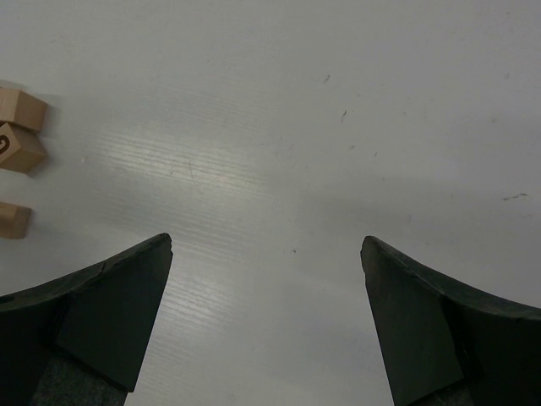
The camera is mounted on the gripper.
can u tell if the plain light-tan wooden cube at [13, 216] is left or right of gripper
left

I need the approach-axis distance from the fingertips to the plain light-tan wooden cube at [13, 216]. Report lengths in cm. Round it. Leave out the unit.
9

